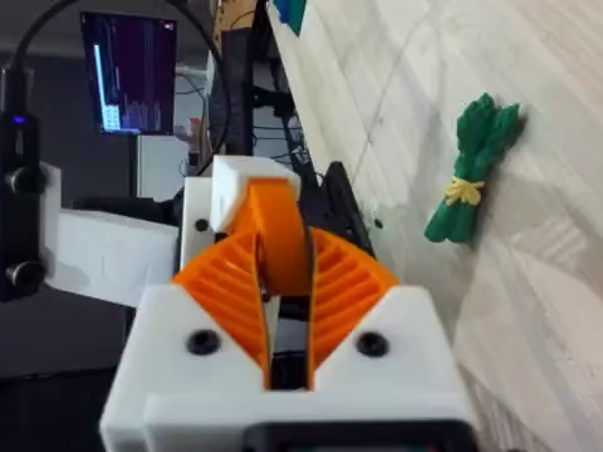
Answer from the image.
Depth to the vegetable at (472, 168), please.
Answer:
About 0.30m.
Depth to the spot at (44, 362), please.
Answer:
About 1.82m.
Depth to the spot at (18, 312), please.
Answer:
About 1.85m.
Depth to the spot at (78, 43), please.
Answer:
About 2.42m.
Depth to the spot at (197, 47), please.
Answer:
About 2.32m.
